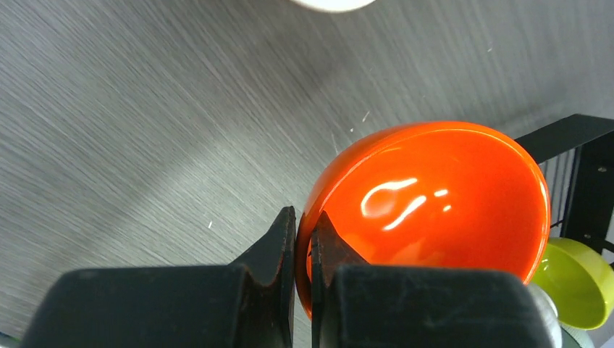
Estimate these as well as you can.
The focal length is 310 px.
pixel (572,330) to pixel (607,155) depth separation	69 mm
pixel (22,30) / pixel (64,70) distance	27 mm
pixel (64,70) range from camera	196 mm
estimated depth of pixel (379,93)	278 mm
